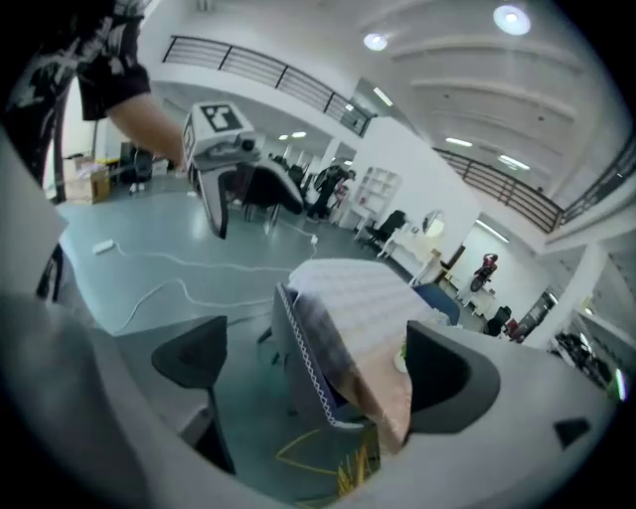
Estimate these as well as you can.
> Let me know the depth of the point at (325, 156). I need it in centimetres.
Approx. 443.3 cm.
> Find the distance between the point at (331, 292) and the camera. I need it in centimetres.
Approx. 53.1 cm.
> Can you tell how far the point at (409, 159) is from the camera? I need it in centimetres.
Approx. 307.5 cm.
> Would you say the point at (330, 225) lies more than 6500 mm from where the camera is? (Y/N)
N.
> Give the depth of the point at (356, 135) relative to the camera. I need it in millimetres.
Approx. 4298 mm.
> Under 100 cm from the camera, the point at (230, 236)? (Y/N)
N.
